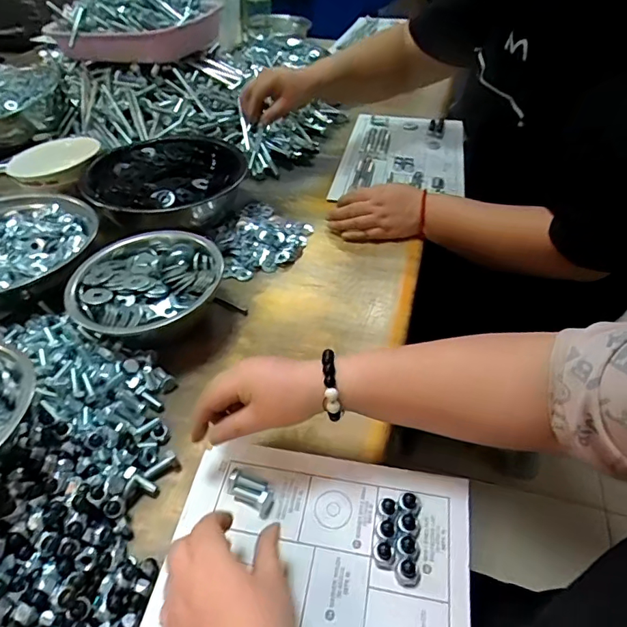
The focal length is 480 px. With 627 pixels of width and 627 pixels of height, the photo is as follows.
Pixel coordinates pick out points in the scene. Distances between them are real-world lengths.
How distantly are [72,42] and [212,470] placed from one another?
35.86 inches

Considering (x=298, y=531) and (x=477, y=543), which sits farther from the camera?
(x=477, y=543)

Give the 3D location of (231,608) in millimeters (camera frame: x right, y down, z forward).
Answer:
(-46, 167, 271)

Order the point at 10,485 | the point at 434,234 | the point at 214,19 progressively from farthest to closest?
the point at 214,19
the point at 434,234
the point at 10,485

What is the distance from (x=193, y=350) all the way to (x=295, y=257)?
209 millimetres

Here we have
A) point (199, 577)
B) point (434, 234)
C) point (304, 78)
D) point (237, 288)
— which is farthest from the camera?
point (304, 78)

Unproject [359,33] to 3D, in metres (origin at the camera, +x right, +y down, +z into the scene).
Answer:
(0.137, -0.835, 1.425)

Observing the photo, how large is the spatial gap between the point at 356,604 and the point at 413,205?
1.789 feet

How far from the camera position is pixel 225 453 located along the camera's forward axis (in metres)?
0.428

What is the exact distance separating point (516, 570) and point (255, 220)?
0.969 meters

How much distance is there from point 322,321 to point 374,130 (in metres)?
0.593

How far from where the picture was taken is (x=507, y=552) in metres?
1.099

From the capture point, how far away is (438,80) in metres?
0.934

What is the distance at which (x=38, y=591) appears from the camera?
1.101 ft

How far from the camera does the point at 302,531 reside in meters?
0.380

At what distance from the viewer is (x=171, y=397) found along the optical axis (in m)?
0.515

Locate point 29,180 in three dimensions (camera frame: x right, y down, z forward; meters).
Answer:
(-0.430, -0.201, 0.725)

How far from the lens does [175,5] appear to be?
930 mm

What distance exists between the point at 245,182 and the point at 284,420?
59.0 cm

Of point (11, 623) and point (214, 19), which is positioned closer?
point (11, 623)

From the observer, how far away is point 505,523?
111.9cm

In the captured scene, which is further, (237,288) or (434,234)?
(434,234)

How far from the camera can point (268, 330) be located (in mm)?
580
